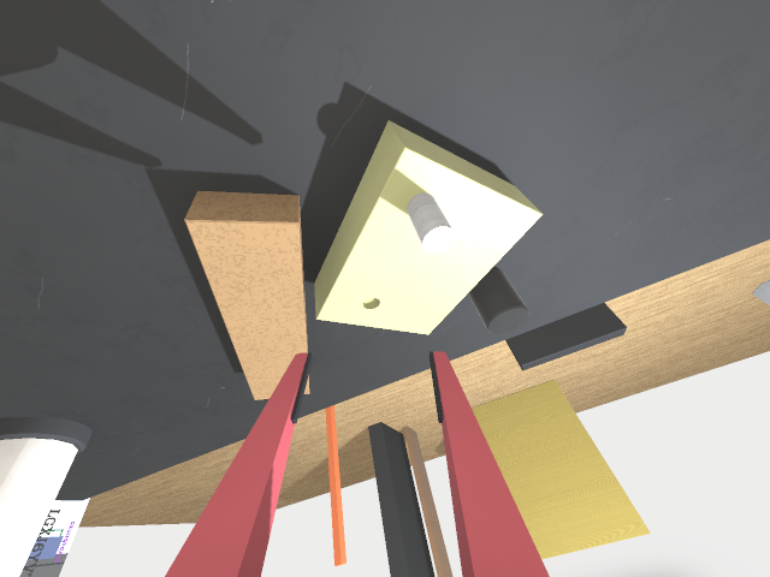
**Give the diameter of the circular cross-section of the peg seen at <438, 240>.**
0.017 metres

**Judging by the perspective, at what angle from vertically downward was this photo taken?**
49 deg

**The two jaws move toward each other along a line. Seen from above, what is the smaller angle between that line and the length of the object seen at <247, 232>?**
79 deg

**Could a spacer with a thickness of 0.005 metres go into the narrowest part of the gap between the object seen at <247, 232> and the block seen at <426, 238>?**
Yes

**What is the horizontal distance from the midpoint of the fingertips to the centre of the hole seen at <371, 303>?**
0.052 metres

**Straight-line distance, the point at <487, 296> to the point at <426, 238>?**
0.149 metres

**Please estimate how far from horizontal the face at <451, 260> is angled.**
0 deg

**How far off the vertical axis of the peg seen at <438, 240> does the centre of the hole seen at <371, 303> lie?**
0.089 metres

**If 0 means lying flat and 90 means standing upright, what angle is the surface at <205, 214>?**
89 deg

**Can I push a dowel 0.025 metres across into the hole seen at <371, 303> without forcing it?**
No

